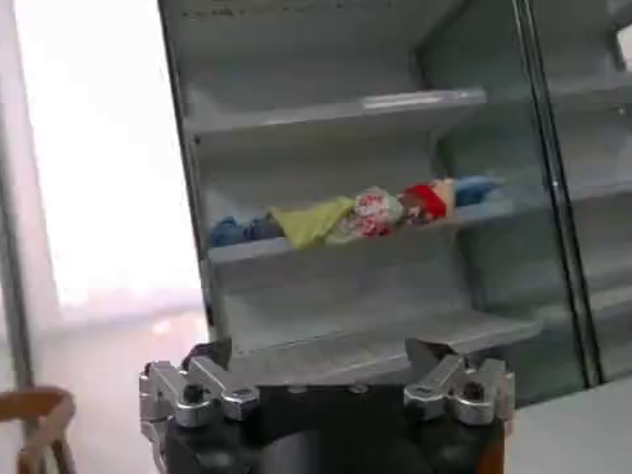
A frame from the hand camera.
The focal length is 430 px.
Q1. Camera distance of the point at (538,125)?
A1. About 46.2 inches.

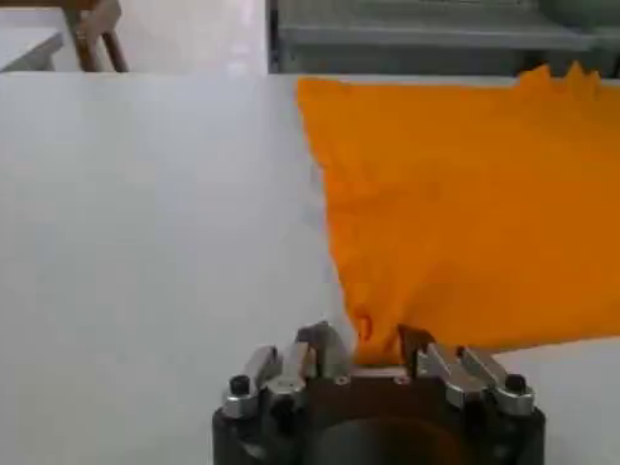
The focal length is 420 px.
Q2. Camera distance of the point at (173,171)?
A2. About 13.6 inches.

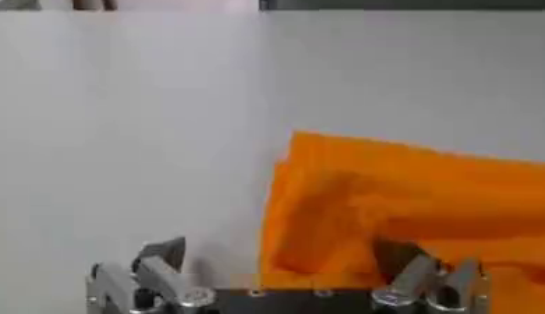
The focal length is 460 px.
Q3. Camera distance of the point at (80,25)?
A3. About 20.5 inches.

